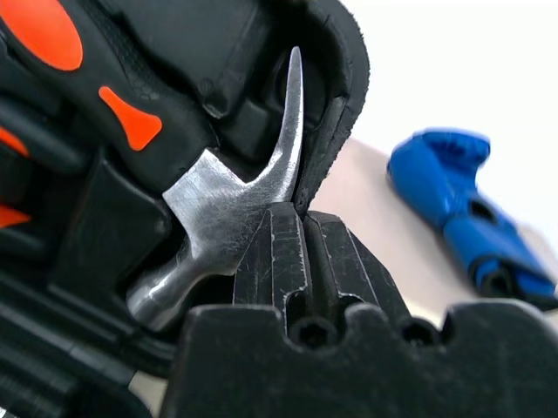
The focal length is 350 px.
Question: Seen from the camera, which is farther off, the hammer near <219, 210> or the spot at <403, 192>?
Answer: The spot at <403, 192> is more distant.

